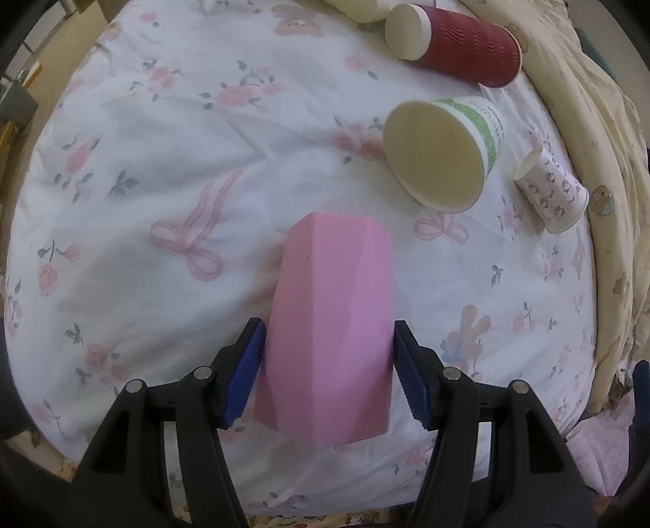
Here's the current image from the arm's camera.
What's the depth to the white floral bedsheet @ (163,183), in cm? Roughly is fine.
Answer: 12 cm
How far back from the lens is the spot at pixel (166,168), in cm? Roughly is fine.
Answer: 12 cm
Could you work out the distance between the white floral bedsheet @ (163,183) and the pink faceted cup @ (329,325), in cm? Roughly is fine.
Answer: 12 cm
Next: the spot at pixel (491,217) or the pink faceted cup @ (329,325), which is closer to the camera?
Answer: the pink faceted cup @ (329,325)
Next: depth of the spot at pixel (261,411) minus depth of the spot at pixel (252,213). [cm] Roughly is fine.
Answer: -4 cm
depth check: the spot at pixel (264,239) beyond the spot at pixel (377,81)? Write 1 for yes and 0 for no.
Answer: 0
